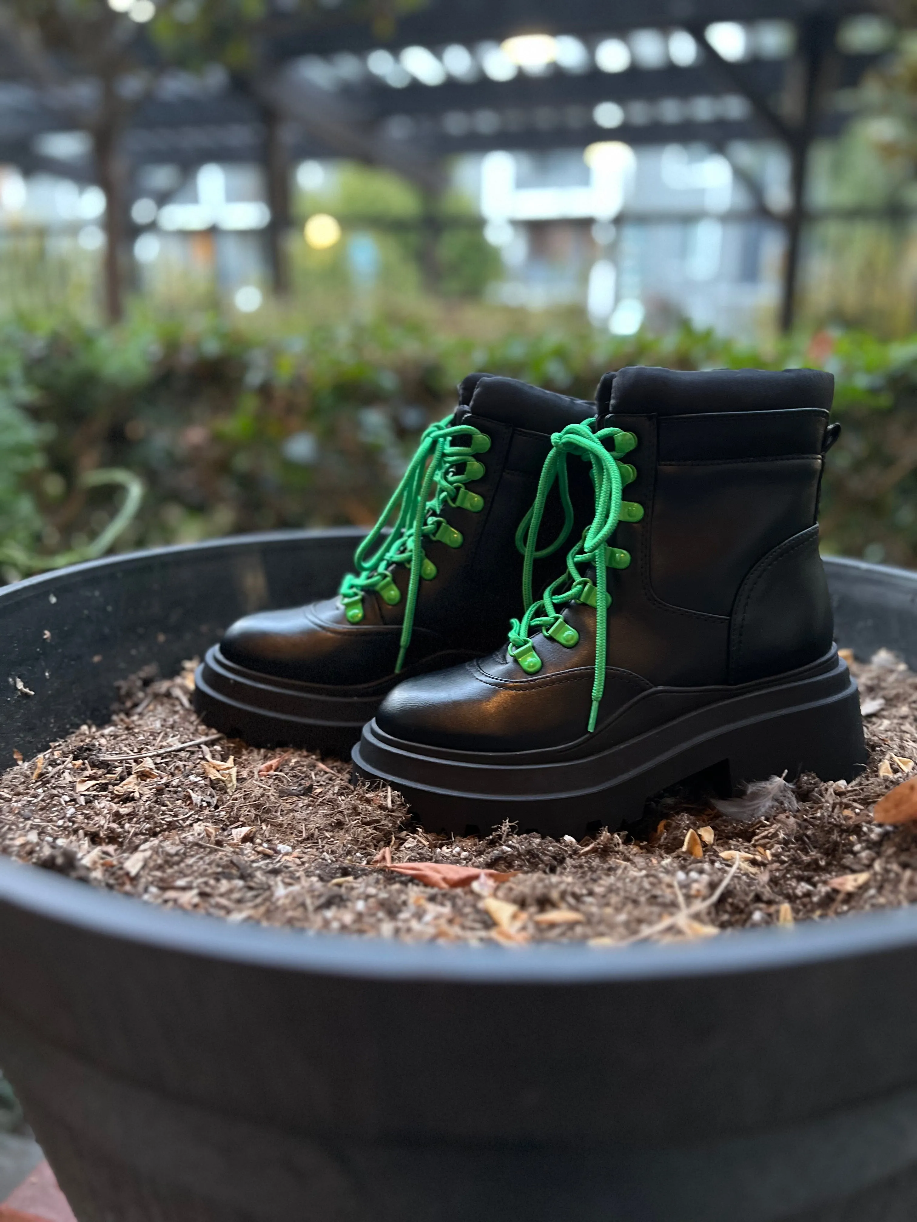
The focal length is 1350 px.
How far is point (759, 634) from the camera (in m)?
0.732
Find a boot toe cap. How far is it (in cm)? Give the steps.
Position in the image: (471, 711)
Endpoints: (380, 706), (564, 719)
Size in the image = sqrt((564 - 380)^2 + (719 - 706)^2) = 184 px
True size: about 9.8 cm
Distance = focal length * true size / size in the image = 1350 * 9.8 / 184 = 71.9 cm
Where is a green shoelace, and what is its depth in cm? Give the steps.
Position in the image: (582, 551)
Endpoints: (589, 732), (599, 429)
Size in the image = sqrt((599 - 589)^2 + (732 - 429)^2) = 303 px
True size: about 16.2 cm
Distance = focal length * true size / size in the image = 1350 * 16.2 / 303 = 72.2 cm
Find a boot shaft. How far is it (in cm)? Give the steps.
Position in the image: (720, 522)
Endpoints: (715, 681), (725, 370)
Size in the image = sqrt((725 - 715)^2 + (681 - 370)^2) = 311 px
True size: about 16.4 cm
Distance = focal length * true size / size in the image = 1350 * 16.4 / 311 = 71.2 cm
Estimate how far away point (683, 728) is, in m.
0.731
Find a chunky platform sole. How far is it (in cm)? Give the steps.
Position in the image: (632, 764)
Endpoints: (357, 775), (860, 723)
Size in the image = sqrt((860 - 357)^2 + (775 - 723)^2) = 506 px
True size: about 27.3 cm
Distance = focal length * true size / size in the image = 1350 * 27.3 / 506 = 72.8 cm
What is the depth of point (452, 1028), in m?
0.495
